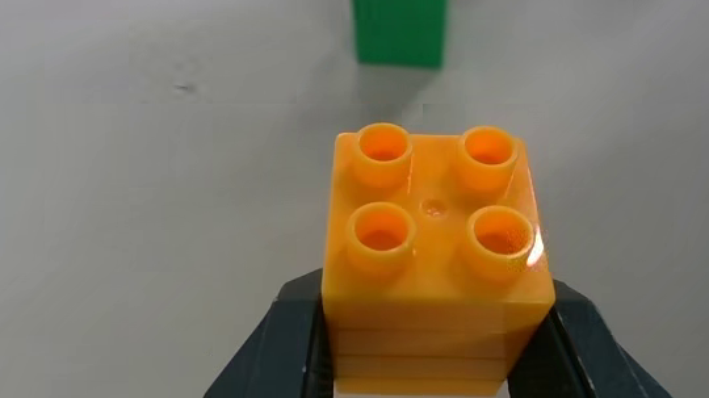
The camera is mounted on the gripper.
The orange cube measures 3.2 cm across.
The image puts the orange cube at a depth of 7.3 cm.
